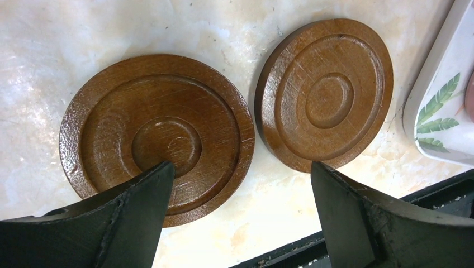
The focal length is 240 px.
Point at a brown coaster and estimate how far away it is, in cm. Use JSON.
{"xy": [159, 110], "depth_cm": 13.6}
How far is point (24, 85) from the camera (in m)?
0.12
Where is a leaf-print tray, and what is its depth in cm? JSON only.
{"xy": [438, 125], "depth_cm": 22.3}
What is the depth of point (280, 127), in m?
0.16
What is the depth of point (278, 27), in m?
0.15
